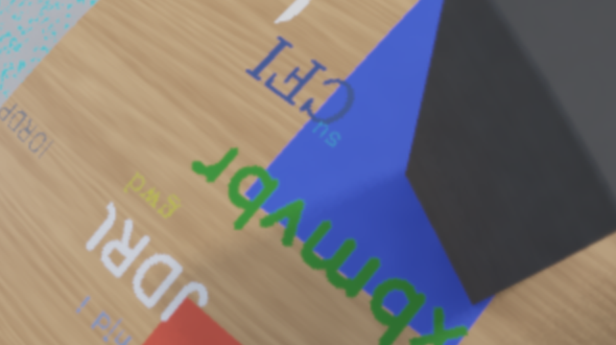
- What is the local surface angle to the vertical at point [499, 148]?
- 0°
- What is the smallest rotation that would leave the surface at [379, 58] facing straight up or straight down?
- 0°
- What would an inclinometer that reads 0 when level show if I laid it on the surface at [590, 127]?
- 1°
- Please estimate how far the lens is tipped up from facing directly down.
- 19°
